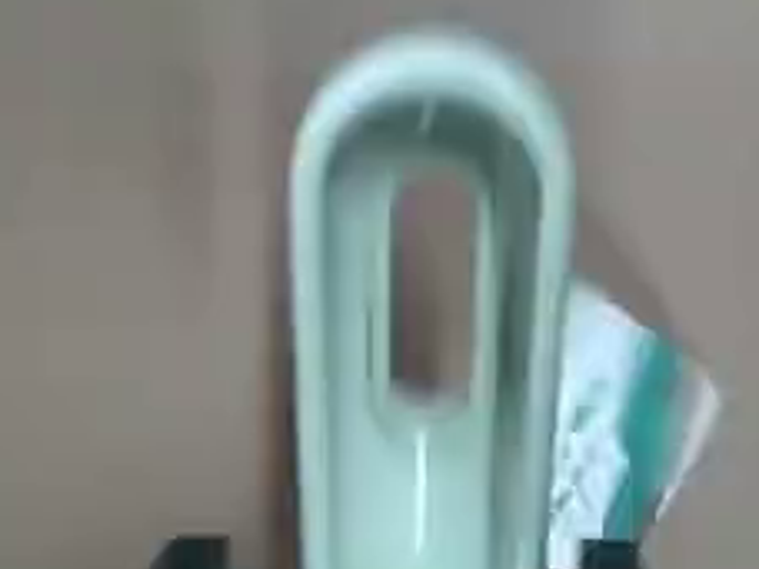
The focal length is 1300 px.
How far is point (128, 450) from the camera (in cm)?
23.5
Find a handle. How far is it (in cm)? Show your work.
Location: (421, 490)
Edges: (301, 498), (544, 500)
Apparent size = √((544 − 301)² + (500 − 498)²) = 243 px
Physical size ≈ 2.9 cm
Distance from the camera = focal length × physical size ÷ apparent size = 1300 × 2.9 ÷ 243 = 15.5 cm
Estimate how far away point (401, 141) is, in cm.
15.9
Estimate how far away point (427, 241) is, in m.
0.234
